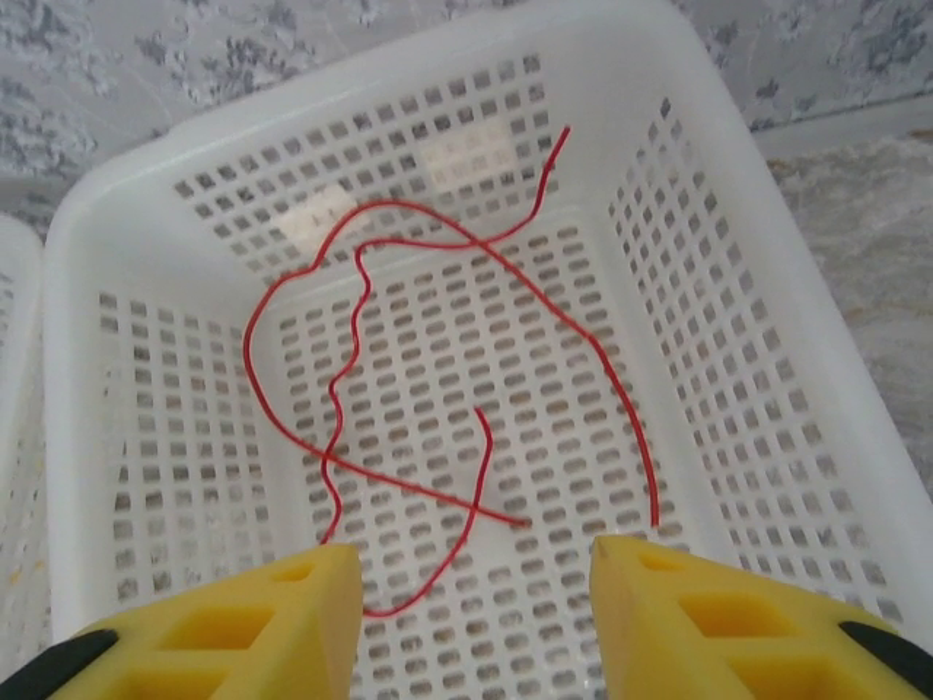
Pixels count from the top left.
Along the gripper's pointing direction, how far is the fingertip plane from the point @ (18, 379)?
About 12.1 cm.
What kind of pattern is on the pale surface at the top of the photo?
A mottled, floral-looking grey-blue print
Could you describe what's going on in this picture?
A gripper with two yellow fingers is held over a white plastic basket. Thin red wires or cords lie loosely curled and crossing inside it. Part of another white basket shows at the left edge, and a patterned surface is visible behind.
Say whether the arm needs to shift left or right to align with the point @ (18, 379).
Left.
